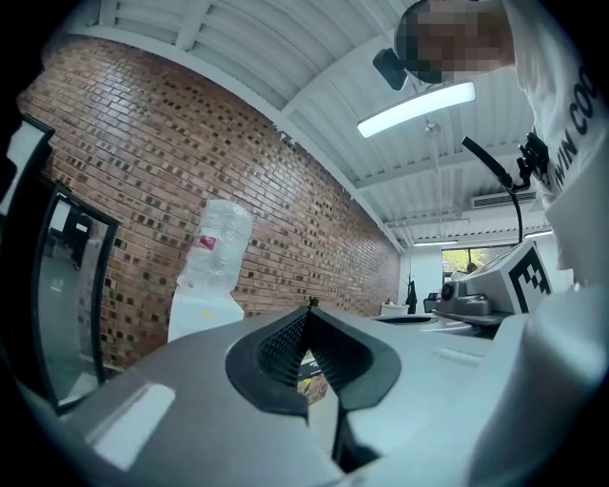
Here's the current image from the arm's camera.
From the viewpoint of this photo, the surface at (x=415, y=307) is 319.5 cm away.
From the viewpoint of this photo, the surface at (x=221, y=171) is 87.4 cm away.
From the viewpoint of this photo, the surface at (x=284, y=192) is 126.1 cm away.
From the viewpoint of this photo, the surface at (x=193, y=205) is 75.2 cm away.
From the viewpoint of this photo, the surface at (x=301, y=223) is 137.7 cm away.
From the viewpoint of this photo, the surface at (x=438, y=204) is 234.8 cm away.
